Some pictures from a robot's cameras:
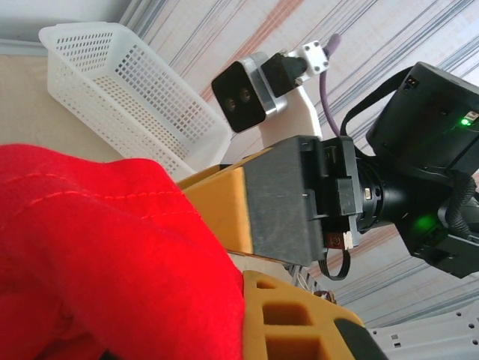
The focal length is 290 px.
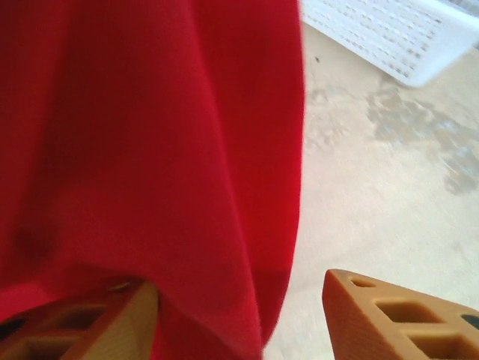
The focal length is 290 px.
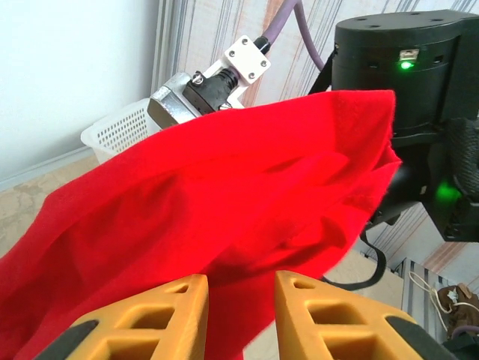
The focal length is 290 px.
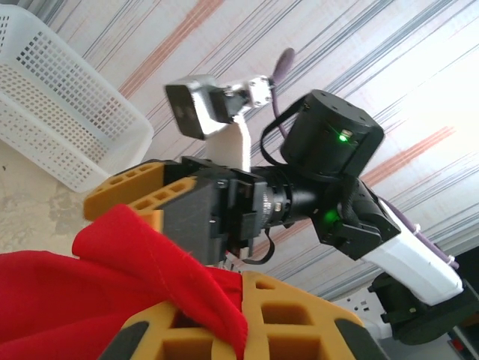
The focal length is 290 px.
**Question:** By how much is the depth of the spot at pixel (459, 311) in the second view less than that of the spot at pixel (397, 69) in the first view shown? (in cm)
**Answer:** 50 cm.

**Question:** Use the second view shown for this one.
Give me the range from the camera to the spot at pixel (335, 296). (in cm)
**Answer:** 8 cm.

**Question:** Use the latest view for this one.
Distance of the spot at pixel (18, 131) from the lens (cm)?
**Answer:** 45 cm.

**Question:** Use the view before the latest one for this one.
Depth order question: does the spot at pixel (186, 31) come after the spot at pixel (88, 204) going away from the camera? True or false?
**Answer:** True.

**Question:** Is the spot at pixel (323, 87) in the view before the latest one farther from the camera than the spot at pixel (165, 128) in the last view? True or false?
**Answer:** False.

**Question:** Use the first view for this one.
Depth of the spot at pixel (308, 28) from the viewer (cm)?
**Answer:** 60 cm.

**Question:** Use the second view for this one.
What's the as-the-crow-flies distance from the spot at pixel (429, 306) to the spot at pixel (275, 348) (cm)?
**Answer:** 17 cm.

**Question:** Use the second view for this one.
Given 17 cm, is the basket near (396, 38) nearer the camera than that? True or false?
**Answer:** False.

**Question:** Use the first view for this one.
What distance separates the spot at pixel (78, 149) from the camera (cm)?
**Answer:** 49 cm.

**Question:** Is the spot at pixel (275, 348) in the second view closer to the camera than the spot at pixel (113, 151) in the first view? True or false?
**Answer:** True.

